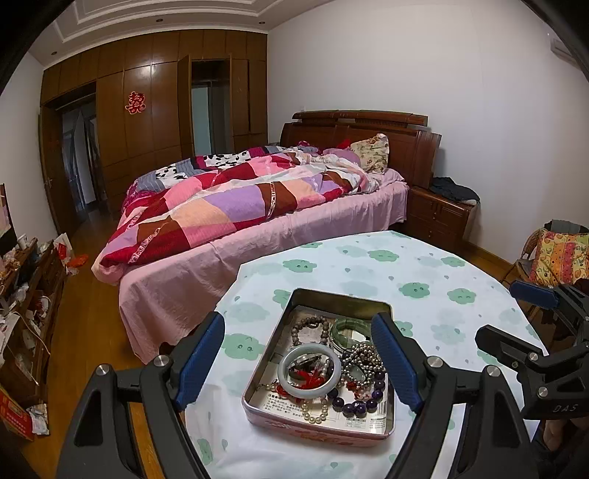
Say whether point (304, 132) is located less than 1 meter from the camera that shot this. No
quick q: point (362, 66) farther from cam than point (265, 141)? No
Give me the depth of point (169, 227). Answer in a sentence. It's roughly 0.77 meters from the lens.
